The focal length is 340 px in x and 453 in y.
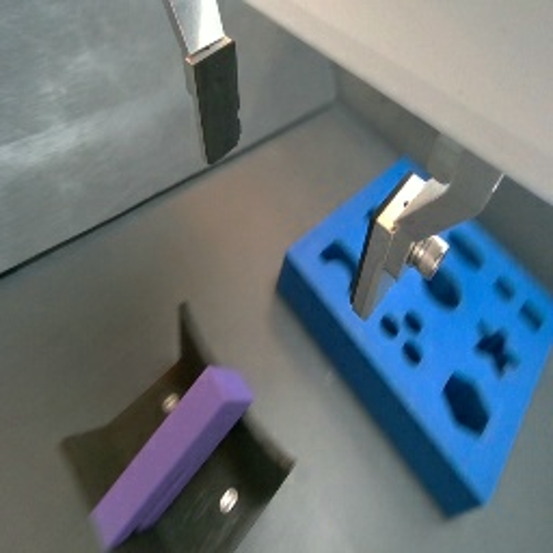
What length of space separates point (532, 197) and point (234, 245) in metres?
0.393

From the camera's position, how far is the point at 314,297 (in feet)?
1.065

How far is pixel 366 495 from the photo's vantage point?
29.0 cm

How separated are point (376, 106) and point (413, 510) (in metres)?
0.440

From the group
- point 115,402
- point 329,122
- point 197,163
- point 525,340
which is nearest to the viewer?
point 115,402

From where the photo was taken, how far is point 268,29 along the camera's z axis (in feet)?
1.588

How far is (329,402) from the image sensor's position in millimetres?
323

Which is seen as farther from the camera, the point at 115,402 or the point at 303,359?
the point at 303,359

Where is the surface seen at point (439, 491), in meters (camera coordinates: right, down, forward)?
(0.146, 0.139, 0.287)

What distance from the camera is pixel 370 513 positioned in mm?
284

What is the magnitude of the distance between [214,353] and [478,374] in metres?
0.247

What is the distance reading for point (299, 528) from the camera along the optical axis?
0.268m

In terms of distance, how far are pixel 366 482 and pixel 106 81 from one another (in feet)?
1.303

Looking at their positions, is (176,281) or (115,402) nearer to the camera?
(115,402)

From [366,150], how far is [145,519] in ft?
1.557

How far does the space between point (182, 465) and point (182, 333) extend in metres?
0.085

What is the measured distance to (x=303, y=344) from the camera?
347 mm

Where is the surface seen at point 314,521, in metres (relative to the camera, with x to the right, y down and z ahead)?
(0.036, 0.150, 0.272)

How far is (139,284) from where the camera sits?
13.42 inches

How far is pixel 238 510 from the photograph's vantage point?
25.9 centimetres

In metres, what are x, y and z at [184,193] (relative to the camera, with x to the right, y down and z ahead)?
(-0.104, -0.076, 0.412)

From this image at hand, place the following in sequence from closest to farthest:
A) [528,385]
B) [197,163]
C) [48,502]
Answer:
[48,502] < [528,385] < [197,163]

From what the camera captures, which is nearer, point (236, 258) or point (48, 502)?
point (48, 502)
